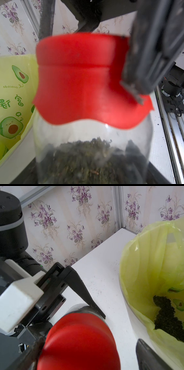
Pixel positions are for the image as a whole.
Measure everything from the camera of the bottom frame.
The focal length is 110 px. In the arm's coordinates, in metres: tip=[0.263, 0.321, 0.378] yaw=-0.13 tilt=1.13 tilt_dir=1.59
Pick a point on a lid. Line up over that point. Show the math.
Lid: pixel (80, 346)
Spot straight below the gripper: (88, 345)
Offset right in the picture ≈ 0.001 m
Offset up in the picture ≈ -0.004 m
Picture right, in the arm's axes = (cos(yaw), sin(yaw)) = (cos(-0.13), sin(-0.13)) = (0.992, -0.130)
Picture up, in the arm's axes = (-sin(yaw), cos(yaw)) = (0.130, 0.992)
Move = offset right · picture right + offset up · picture up = 0.001 · (0.992, -0.130) + (-0.004) · (0.130, 0.992) = (0.000, -0.004) m
Target = tip + move = (0.263, 0.321) + (0.000, -0.004) = (0.263, 0.317) m
Length of the move = √(0.000² + (-0.004)²) = 0.004 m
Lined up before moving (within 0.02 m)? 0.004 < 0.02, so yes
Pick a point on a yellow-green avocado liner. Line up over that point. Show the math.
Yellow-green avocado liner: pixel (167, 253)
Spot straight below the gripper: (88, 345)
Offset right in the picture ≈ 0.170 m
Offset up in the picture ≈ 0.212 m
Picture right, in the arm's axes = (cos(yaw), sin(yaw)) = (cos(-0.13), sin(-0.13)) = (0.992, -0.130)
Picture up, in the arm's axes = (-sin(yaw), cos(yaw)) = (0.130, 0.992)
Move = offset right · picture right + offset up · picture up = 0.170 · (0.992, -0.130) + 0.212 · (0.130, 0.992) = (0.196, 0.188) m
Target = tip + move = (0.263, 0.321) + (0.196, 0.188) = (0.459, 0.509) m
Length of the move = √(0.196² + 0.188²) = 0.272 m
Lined up before moving (within 0.02 m)? 0.272 ≥ 0.02, so no
